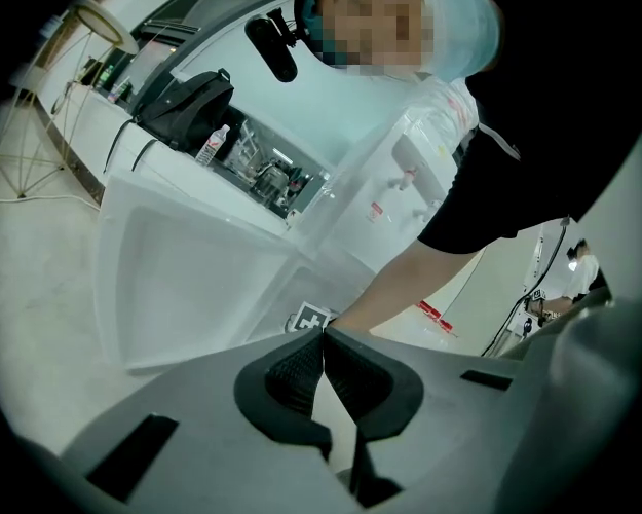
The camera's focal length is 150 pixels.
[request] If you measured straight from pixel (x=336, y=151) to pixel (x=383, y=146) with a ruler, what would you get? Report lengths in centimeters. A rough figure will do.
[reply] The segment joining pixel (x=336, y=151) and pixel (x=383, y=146) has a length of 75 cm.
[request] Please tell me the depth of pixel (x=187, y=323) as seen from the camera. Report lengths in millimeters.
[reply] Pixel (x=187, y=323) lies at roughly 220 mm from the camera.
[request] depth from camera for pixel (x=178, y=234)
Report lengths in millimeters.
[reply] Pixel (x=178, y=234) is at a depth of 138 mm.
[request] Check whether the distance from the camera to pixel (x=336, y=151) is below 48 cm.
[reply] No.
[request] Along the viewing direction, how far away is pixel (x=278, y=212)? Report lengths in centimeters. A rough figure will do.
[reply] From the lens, pixel (x=278, y=212) is about 92 cm away.
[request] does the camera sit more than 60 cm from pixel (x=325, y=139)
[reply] Yes.
